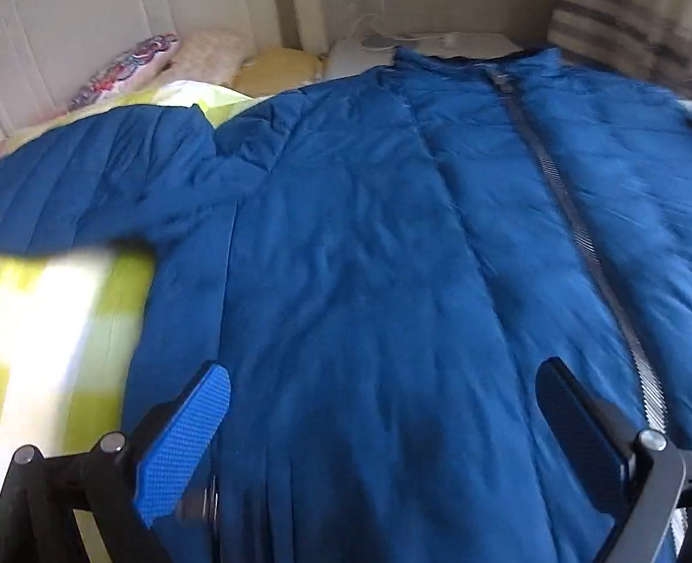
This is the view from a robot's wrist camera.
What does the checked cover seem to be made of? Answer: Woven fabric
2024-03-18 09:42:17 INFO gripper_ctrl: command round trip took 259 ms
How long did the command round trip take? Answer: The command round trip took 259 ms.
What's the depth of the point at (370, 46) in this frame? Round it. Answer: 84 centimetres.
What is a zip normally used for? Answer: It is used to fasten two edges of fabric together and open them again.
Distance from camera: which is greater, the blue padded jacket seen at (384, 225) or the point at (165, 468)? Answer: The blue padded jacket seen at (384, 225).
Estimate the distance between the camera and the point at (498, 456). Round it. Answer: 12 centimetres.
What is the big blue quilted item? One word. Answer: Jacket
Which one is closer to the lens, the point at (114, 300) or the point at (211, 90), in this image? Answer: The point at (114, 300).
